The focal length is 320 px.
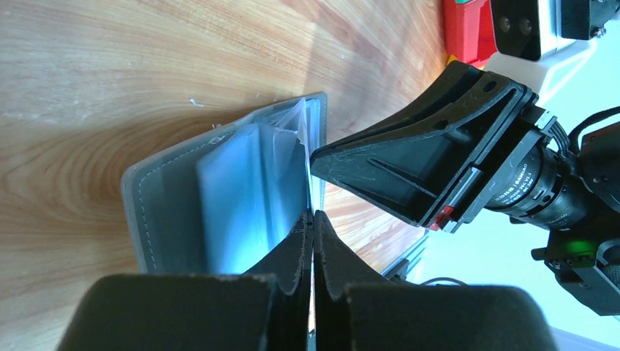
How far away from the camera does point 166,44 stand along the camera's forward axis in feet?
0.385

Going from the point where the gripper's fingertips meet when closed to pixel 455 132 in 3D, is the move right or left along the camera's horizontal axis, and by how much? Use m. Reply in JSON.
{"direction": "right", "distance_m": 0.080}

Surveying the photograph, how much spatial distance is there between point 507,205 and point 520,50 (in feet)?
0.322

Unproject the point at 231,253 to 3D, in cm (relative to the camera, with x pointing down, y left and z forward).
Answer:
(3.8, 4.3, 15.9)

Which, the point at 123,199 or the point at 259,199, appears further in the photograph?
the point at 259,199

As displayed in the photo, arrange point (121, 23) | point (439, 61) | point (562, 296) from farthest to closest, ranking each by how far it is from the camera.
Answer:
1. point (562, 296)
2. point (439, 61)
3. point (121, 23)

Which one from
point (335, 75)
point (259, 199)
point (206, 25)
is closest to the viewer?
point (206, 25)

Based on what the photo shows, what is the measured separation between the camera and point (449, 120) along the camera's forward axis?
174 mm

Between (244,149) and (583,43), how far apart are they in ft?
0.650

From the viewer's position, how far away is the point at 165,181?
0.127 m

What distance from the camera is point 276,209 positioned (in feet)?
0.581

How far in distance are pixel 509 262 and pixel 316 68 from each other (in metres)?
0.699

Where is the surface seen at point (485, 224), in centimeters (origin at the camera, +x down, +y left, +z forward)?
(10.3, -38.7, 71.5)

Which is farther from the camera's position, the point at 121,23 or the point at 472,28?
the point at 472,28

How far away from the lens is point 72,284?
11.2 centimetres

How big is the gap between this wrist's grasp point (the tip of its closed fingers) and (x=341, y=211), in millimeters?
150

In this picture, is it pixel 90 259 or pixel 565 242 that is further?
pixel 565 242

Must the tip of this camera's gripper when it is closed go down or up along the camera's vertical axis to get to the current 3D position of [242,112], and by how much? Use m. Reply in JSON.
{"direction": "up", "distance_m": 0.051}

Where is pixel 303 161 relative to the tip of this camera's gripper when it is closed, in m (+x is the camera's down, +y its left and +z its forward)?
(-0.027, 0.005, 0.019)

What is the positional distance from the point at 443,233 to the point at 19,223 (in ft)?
2.597

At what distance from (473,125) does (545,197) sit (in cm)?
8.1

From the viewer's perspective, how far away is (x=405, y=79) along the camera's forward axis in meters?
0.347

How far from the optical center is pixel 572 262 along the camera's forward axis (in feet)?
0.736

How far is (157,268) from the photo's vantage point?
13.1 centimetres

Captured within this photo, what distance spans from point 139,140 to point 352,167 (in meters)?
0.116

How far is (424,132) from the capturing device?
17.7 centimetres

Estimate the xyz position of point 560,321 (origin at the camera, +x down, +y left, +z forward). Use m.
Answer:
(0.294, -0.504, 0.644)
